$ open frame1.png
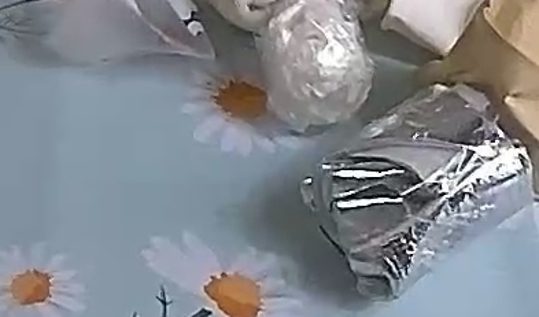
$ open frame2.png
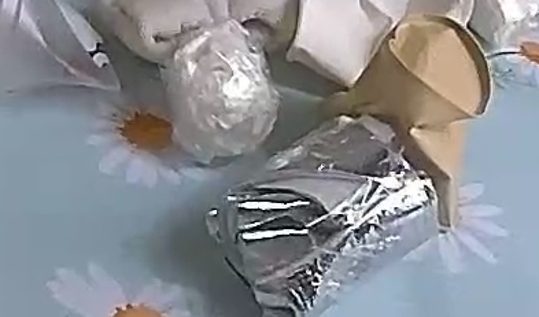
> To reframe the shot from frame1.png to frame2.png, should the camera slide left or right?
right
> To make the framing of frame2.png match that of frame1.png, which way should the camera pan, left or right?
left
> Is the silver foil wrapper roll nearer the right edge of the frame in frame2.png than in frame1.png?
no
